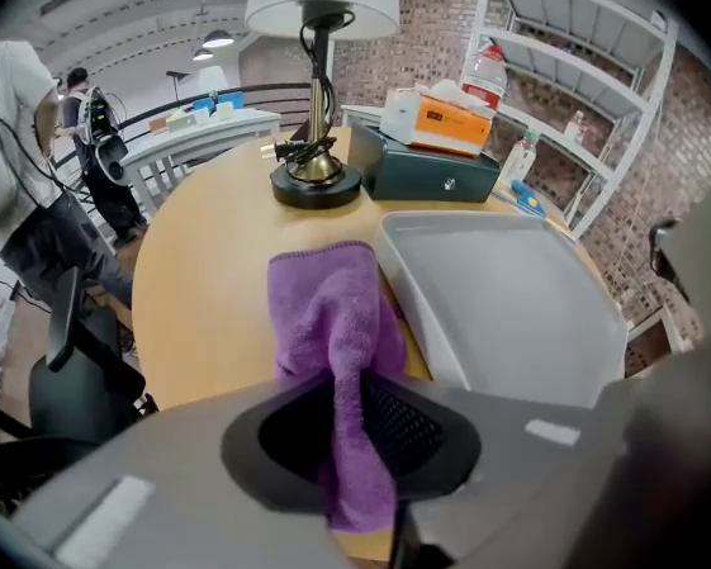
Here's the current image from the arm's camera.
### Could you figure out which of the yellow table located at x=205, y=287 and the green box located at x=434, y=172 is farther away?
the green box

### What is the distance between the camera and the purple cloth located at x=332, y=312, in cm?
10.9 cm

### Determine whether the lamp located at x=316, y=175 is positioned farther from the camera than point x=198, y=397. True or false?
true

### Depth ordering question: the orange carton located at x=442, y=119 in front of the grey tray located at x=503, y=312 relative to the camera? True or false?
false

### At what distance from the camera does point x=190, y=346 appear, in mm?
112 mm

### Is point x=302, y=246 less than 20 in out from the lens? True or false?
true

